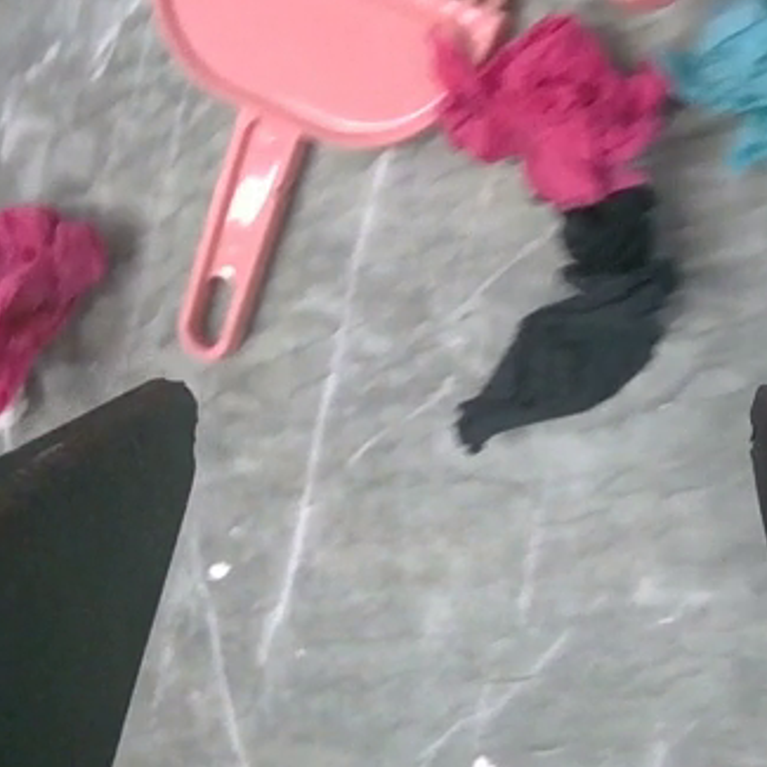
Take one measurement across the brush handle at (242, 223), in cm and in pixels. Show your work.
Physical span: about 8.1 cm
Endpoints: (198, 358), (276, 120)
Span in pixels = sqrt((276 - 198)^2 + (358 - 120)^2) = 250 px
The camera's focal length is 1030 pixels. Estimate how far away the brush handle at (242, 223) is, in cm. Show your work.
Depth = focal length * physical span / span in pixels = 1030 * 8.1 / 250 = 33.4 cm
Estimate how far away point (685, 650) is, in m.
0.285
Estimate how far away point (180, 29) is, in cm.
32.2
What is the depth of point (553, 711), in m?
0.300
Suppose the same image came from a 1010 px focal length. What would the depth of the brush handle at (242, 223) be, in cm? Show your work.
Depth = focal length * physical span / span in pixels = 1010 * 8.1 / 250 = 32.7 cm
